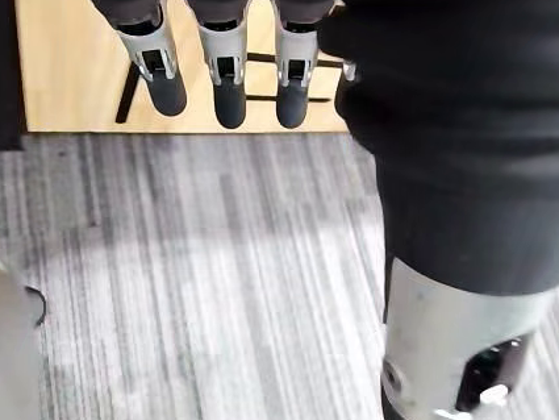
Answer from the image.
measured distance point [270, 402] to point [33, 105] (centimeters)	56.5
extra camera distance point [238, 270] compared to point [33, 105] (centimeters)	15.0
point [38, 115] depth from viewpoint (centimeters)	55.8
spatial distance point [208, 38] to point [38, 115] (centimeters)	51.2
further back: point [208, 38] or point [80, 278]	point [80, 278]
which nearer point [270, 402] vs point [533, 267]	point [533, 267]
